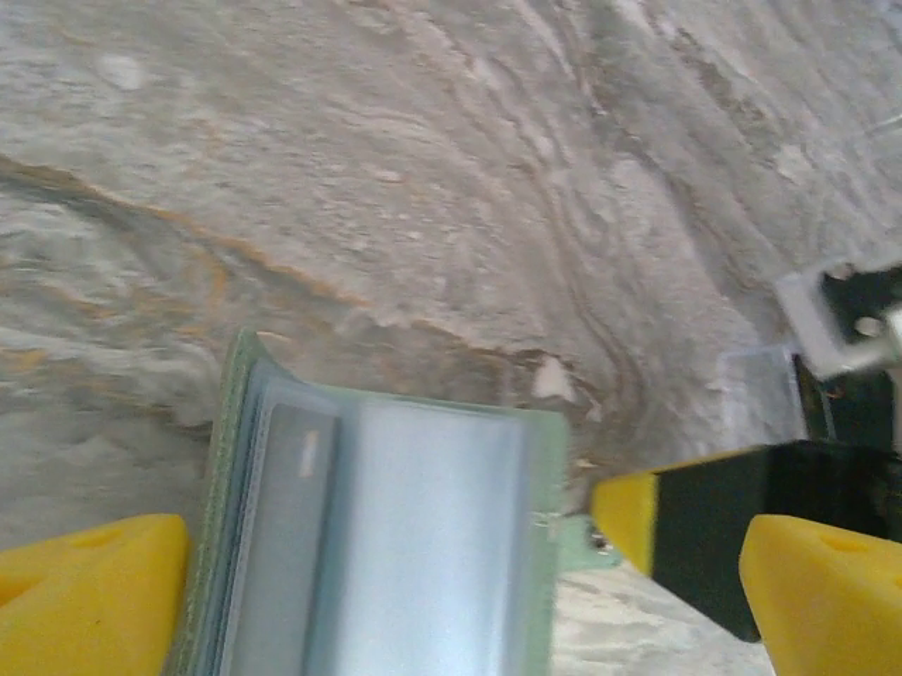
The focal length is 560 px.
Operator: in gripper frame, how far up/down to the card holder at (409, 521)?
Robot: 0.044 metres down
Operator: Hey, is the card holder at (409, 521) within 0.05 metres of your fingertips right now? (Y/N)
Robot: N
